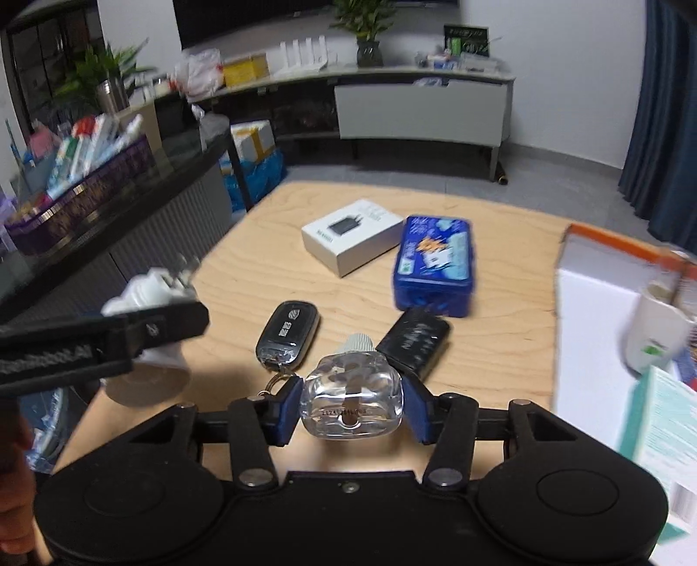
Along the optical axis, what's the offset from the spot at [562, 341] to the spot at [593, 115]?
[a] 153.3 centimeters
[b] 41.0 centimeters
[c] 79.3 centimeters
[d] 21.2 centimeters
[c]
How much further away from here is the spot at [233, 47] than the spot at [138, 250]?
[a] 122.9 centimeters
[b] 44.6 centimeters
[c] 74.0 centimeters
[c]
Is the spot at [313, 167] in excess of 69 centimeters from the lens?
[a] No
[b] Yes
[b]
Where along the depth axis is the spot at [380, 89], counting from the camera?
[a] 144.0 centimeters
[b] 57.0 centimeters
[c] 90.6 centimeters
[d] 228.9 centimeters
[c]
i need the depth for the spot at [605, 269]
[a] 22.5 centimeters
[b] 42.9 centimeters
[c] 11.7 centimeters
[a]
